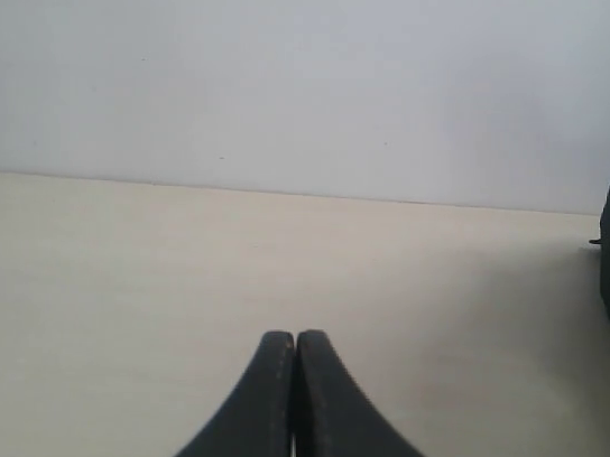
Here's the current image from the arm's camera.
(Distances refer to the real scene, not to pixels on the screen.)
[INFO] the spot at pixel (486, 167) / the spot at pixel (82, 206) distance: 50.0 centimeters
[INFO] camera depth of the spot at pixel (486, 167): 69.8 centimeters
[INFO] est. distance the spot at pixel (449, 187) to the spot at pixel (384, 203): 8.5 centimeters
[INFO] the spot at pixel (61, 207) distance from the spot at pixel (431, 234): 44.5 centimeters
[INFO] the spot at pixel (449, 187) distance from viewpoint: 71.7 centimeters
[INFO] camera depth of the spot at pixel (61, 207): 66.3 centimeters
